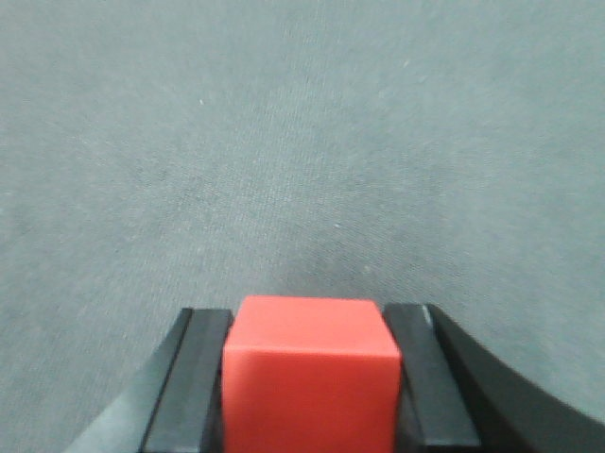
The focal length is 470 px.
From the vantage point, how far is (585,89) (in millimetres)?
329

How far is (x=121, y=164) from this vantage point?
0.31 metres

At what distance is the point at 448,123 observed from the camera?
31.8cm

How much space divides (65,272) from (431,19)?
312 mm

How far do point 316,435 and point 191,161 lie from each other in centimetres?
24.3

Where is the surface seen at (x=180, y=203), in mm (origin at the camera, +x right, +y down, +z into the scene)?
(-78, -4, 296)

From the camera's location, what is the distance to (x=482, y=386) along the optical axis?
0.08 metres

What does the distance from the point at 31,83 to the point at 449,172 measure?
0.990 ft

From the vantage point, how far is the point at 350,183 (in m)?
0.30

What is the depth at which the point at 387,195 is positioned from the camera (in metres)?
0.29

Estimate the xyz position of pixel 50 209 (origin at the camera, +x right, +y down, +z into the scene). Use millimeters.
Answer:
(-158, -1, 296)

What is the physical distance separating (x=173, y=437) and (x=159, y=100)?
297 millimetres

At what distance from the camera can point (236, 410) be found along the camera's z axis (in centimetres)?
8.9

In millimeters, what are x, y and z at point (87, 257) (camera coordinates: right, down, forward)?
(-128, 28, 281)

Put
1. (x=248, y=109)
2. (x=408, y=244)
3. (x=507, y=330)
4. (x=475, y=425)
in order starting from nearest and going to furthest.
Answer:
(x=475, y=425) < (x=507, y=330) < (x=408, y=244) < (x=248, y=109)

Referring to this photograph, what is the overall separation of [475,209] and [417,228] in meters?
0.04

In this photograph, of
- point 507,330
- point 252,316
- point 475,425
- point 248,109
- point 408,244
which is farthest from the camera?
point 248,109

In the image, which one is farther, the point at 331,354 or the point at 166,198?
the point at 166,198

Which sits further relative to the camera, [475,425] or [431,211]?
[431,211]

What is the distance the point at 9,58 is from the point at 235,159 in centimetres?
19.9

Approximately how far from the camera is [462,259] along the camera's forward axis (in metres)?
0.27

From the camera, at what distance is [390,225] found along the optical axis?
0.935ft

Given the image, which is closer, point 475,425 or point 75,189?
point 475,425
